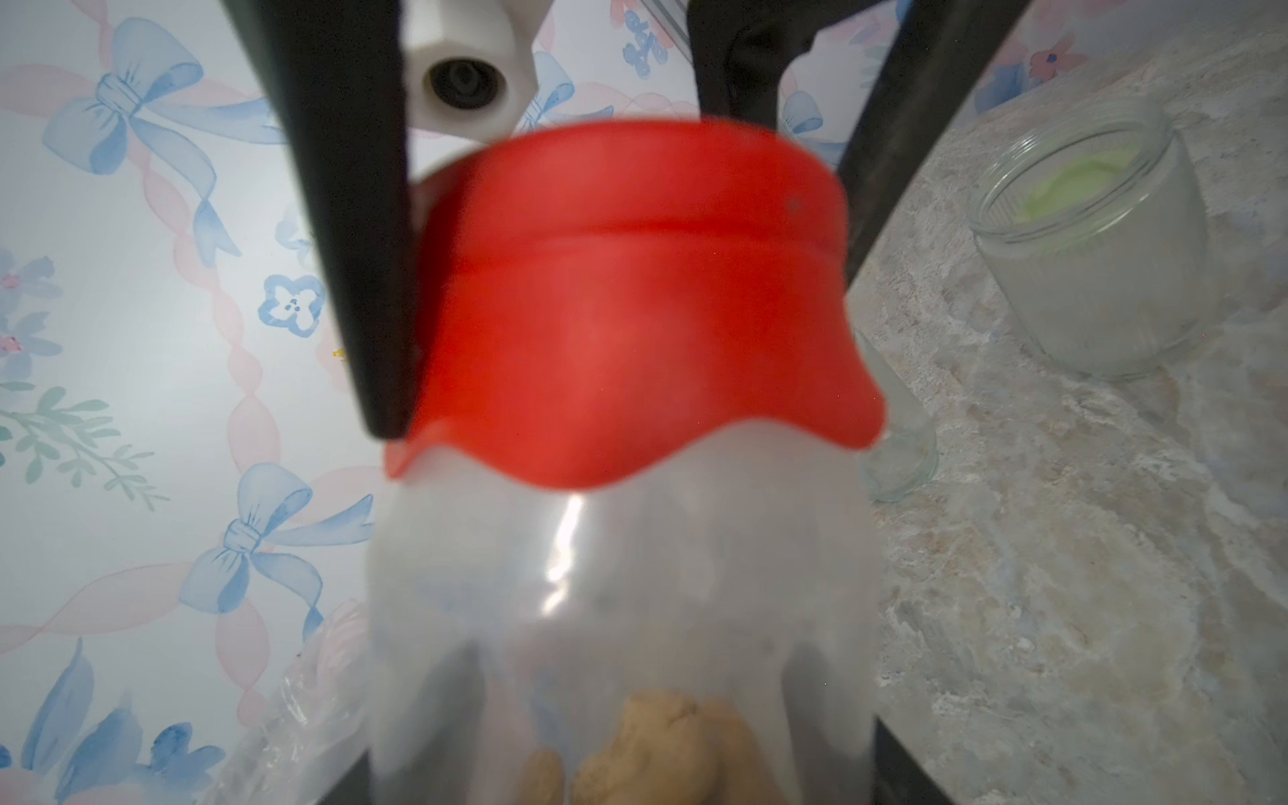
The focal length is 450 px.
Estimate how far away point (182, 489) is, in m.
0.435
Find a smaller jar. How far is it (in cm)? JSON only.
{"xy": [1084, 213], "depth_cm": 21.0}
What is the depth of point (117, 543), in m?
0.415
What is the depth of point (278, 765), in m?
0.237
